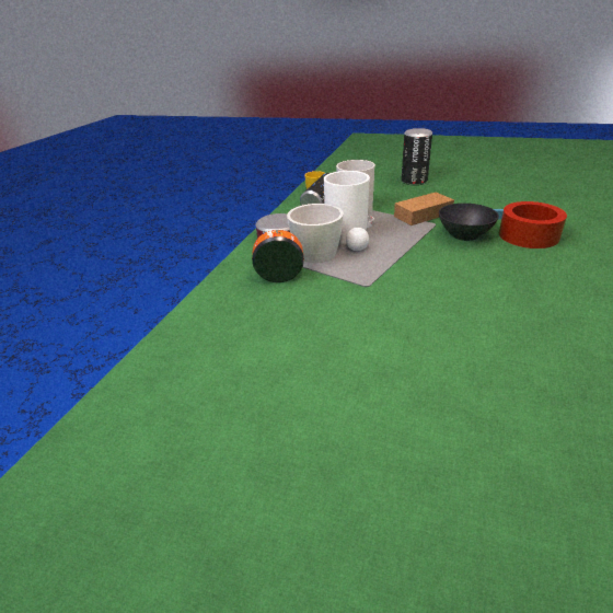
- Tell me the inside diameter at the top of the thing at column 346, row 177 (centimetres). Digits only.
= 7.6
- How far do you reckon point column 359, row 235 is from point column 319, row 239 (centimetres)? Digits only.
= 8.5
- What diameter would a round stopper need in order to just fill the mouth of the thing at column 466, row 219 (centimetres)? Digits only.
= 10.2
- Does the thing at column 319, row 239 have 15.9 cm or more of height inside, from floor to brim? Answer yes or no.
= No
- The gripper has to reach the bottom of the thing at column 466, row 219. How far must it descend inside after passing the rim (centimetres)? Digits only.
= 4.1
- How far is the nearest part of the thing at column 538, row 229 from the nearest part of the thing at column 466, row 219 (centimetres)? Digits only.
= 1.0
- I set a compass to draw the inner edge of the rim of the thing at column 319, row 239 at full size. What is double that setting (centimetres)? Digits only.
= 8.9
